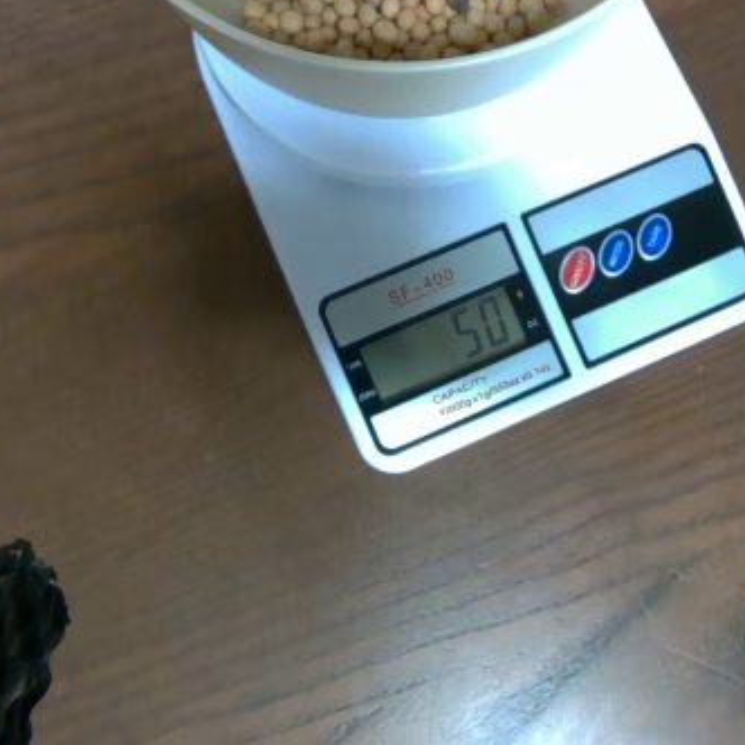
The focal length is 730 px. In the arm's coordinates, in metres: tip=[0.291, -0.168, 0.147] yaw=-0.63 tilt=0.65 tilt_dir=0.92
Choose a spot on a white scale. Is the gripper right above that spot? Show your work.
White scale: at (519, 250)
Going straight down, the gripper lands at: (401, 526)
Gap right in the picture ~ 0.038 m
Gap up in the picture ~ 0.091 m
Picture right, in the arm's axes = (cos(yaw), sin(yaw)) = (cos(-0.63), sin(-0.63)) = (0.808, -0.589)
Picture up, in the arm's axes = (-sin(yaw), cos(yaw)) = (0.589, 0.808)
Move = gap right * picture right + gap up * picture up = 0.038 * (0.808, -0.589) + 0.091 * (0.589, 0.808) = (0.084, 0.051) m
Target = tip + move = (0.291, -0.168) + (0.084, 0.051) = (0.375, -0.117) m
Distance to move = sqrt(0.084**2 + 0.051**2) = 0.098 m
Lined up (within 0.02 m)? 0.098 >= 0.02, so no
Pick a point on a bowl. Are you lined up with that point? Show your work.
Bowl: at (418, 81)
Going straight down, the gripper lands at: (401, 526)
Gap right in the picture ~ 0.002 m
Gap up in the picture ~ 0.106 m
Picture right, in the arm's axes = (cos(yaw), sin(yaw)) = (cos(-0.63), sin(-0.63)) = (0.808, -0.589)
Picture up, in the arm's axes = (-sin(yaw), cos(yaw)) = (0.589, 0.808)
Move = gap right * picture right + gap up * picture up = 0.002 * (0.808, -0.589) + 0.106 * (0.589, 0.808) = (0.064, 0.084) m
Target = tip + move = (0.291, -0.168) + (0.064, 0.084) = (0.355, -0.084) m
Distance to move = sqrt(0.064**2 + 0.084**2) = 0.106 m
Lined up (within 0.02 m)? 0.106 >= 0.02, so no
